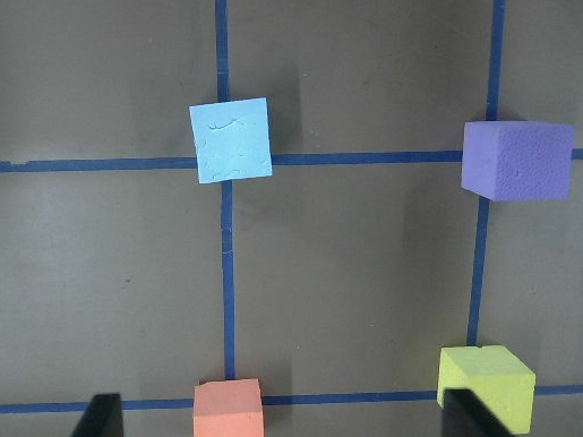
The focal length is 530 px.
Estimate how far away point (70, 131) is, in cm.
45.8
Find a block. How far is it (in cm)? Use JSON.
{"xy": [229, 405], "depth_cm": 46.8}
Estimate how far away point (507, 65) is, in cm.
45.6
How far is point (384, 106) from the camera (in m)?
0.46
